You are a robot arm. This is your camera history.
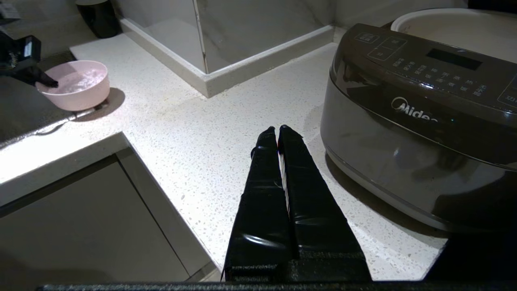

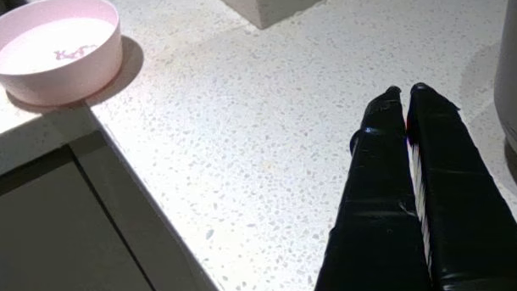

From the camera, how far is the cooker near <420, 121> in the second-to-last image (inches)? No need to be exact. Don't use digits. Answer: nine inches
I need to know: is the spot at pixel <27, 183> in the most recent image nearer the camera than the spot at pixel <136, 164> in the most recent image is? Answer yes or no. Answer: no
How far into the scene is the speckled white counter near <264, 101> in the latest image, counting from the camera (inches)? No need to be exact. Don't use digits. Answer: eighteen inches
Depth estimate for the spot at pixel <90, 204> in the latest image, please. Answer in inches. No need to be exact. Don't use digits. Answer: twenty-four inches
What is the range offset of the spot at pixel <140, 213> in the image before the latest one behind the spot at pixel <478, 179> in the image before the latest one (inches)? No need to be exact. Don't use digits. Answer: sixteen inches
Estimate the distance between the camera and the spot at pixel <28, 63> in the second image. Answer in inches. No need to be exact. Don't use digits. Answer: twenty-one inches
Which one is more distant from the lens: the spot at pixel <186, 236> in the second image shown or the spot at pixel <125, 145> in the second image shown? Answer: the spot at pixel <125, 145> in the second image shown
